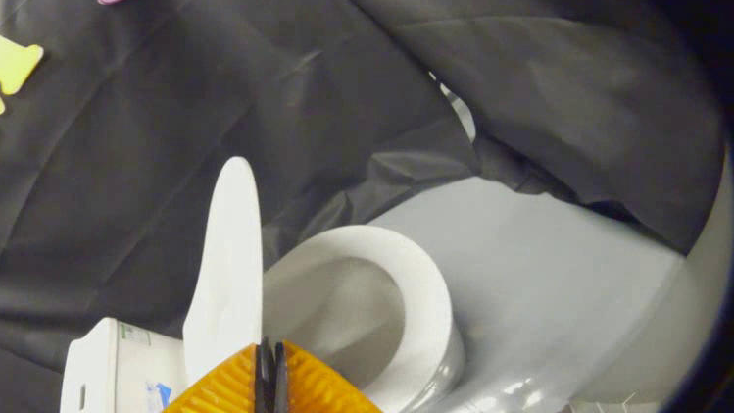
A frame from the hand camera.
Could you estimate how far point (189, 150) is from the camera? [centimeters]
78.4
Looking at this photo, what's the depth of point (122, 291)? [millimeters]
815
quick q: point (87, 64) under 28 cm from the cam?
No.
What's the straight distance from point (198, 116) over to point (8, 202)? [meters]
0.656
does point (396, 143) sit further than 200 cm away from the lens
No.
